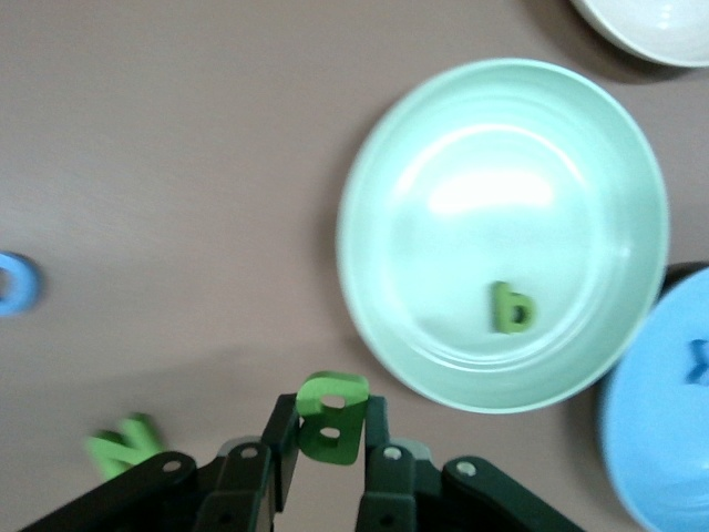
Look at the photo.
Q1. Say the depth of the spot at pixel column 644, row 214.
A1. 26.4 centimeters

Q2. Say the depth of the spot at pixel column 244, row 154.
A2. 23.9 centimeters

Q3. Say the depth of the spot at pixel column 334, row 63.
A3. 24.3 centimeters

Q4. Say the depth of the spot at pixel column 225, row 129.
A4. 23.6 centimeters

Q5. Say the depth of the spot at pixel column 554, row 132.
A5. 25.4 centimeters

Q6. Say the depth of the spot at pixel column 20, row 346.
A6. 22.7 centimeters

